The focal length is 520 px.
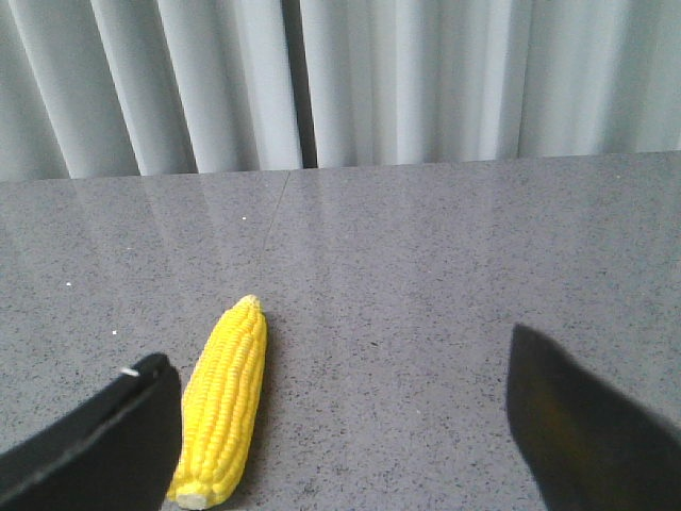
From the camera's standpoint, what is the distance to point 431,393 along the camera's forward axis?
382 millimetres

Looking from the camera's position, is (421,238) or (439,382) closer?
(439,382)

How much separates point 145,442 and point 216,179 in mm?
668

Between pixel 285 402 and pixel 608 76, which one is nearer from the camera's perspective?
pixel 285 402

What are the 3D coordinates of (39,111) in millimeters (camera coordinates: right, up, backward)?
(-423, 187, -752)

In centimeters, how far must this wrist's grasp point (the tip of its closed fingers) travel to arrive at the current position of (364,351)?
31.3

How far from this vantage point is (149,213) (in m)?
0.664

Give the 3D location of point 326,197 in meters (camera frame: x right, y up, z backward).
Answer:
(-0.014, 0.058, -0.664)

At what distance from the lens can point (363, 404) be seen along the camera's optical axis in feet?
1.244

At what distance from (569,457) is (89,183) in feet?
2.574

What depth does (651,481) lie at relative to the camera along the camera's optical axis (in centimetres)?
6.7

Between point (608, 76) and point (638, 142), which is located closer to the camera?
point (608, 76)

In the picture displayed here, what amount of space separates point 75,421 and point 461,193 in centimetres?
60.2

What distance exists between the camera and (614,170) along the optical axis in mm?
663

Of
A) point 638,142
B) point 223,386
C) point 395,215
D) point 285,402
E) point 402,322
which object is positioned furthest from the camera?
point 638,142

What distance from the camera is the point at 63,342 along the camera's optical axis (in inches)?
18.11

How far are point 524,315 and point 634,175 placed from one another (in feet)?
1.068

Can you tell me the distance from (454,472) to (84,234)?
502mm

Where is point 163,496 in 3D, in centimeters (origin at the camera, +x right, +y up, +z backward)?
(-3.5, -5.1, -10.6)

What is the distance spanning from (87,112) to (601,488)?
79.0cm

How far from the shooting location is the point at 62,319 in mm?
488

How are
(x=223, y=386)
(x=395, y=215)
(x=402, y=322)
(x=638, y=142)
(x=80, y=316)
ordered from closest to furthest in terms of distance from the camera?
1. (x=223, y=386)
2. (x=402, y=322)
3. (x=80, y=316)
4. (x=395, y=215)
5. (x=638, y=142)

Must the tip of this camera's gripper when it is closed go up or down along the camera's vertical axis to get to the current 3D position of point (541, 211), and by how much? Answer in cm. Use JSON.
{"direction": "up", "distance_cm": 6.8}

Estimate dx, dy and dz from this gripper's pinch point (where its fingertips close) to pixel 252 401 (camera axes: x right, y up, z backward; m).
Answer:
(-0.059, -0.074, -0.234)

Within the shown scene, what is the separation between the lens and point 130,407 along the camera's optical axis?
0.300 ft

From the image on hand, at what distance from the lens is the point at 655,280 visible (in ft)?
1.552

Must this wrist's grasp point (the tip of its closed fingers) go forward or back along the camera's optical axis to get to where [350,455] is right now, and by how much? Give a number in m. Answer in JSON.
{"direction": "forward", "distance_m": 0.227}
